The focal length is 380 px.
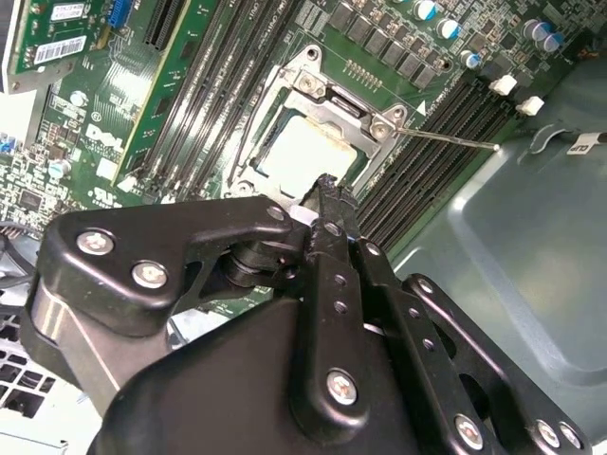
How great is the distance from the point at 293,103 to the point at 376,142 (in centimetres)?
4.9

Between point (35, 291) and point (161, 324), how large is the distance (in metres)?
0.03

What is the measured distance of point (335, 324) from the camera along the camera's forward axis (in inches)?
3.04

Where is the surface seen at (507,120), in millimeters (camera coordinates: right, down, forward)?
(113, -57, 204)

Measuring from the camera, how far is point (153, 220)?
8.4 cm

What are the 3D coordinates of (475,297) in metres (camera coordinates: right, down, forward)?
(0.087, 0.036, 0.187)

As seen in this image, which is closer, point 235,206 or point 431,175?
point 235,206

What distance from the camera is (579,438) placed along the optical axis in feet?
0.28

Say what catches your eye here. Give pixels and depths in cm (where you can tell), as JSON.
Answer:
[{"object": "cpu", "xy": [296, 152], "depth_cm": 20.7}, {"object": "thin wire locking lever", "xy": [446, 138]}]

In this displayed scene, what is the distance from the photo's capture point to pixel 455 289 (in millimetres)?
201

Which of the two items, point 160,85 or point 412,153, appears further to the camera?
point 412,153

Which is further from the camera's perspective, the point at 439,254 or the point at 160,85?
the point at 439,254

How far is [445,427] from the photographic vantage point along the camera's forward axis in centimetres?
6.4

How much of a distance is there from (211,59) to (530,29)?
0.16 m

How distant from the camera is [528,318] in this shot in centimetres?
15.8

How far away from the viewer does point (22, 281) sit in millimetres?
238

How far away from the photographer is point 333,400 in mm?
60

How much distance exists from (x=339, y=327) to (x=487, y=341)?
0.06 meters
